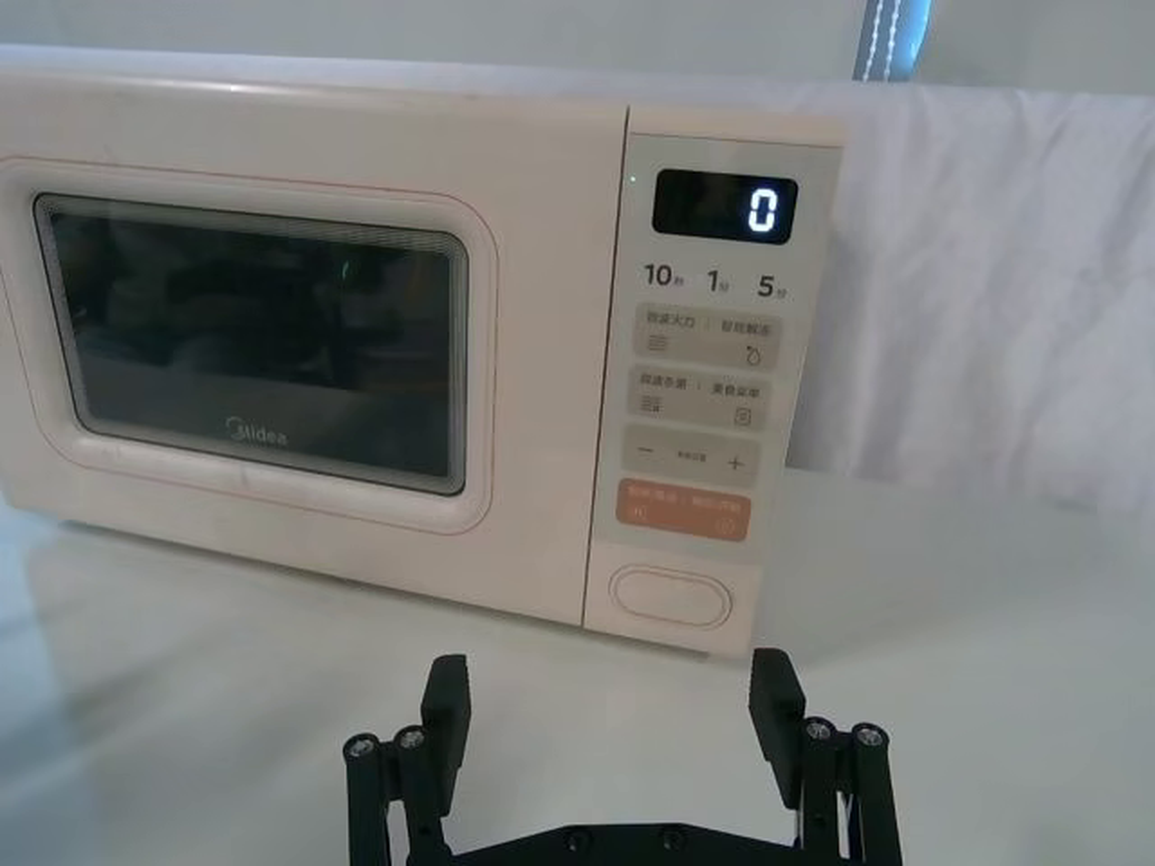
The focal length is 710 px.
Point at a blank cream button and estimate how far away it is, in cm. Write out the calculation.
Location: (672, 598)
Opposite edges: (609, 585), (731, 606)
Size in pixels = √((731 − 609)² + (606 − 585)²) = 124 px
True size ≈ 5.9 cm
Distance = focal length × true size ÷ size in pixels = 710 × 5.9 ÷ 124 = 33.8 cm
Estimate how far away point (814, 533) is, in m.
0.492
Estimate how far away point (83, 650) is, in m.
0.330
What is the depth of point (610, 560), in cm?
33.8
